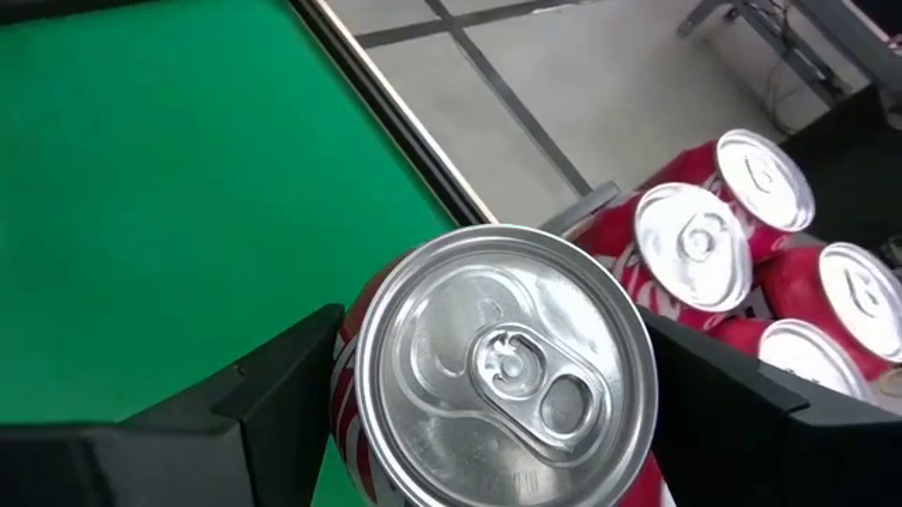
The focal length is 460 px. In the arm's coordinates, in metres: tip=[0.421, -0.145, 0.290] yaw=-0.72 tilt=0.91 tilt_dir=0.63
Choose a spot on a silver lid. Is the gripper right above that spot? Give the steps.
Silver lid: at (509, 379)
Spot straight below the gripper: (493, 328)
Gap right in the picture ≈ -0.008 m, after correcting for the viewing angle (in raw pixels, the point is right of the landing spot)
Gap up in the picture ≈ -0.019 m
Picture right, in the arm's axes = (cos(yaw), sin(yaw)) = (cos(-0.72), sin(-0.72)) = (0.752, -0.659)
Picture up, in the arm's axes = (-sin(yaw), cos(yaw)) = (0.659, 0.752)
Move = gap right × picture right + gap up × picture up = -0.008 × (0.752, -0.659) + (-0.019) × (0.659, 0.752) = (-0.019, -0.009) m
Goal = tip + move = (0.421, -0.145) + (-0.019, -0.009) = (0.402, -0.154) m
Length of the move = √((-0.019)² + (-0.009)²) = 0.021 m
Lined up (within 0.02 m)? 0.021 ≥ 0.02, so no
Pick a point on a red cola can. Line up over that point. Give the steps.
Red cola can: at (737, 166)
Spot straight below the gripper: (493, 328)
Gap right in the picture ≈ 0.130 m
Gap up in the picture ≈ 0.098 m
Picture right, in the arm's axes = (cos(yaw), sin(yaw)) = (cos(-0.72), sin(-0.72)) = (0.752, -0.659)
Picture up, in the arm's axes = (-sin(yaw), cos(yaw)) = (0.659, 0.752)
Move = gap right × picture right + gap up × picture up = 0.130 × (0.752, -0.659) + 0.098 × (0.659, 0.752) = (0.162, -0.012) m
Goal = tip + move = (0.421, -0.145) + (0.162, -0.012) = (0.583, -0.157) m
Length of the move = √(0.162² + (-0.012)²) = 0.162 m
Lined up already (within 0.02 m)? 0.162 ≥ 0.02, so no
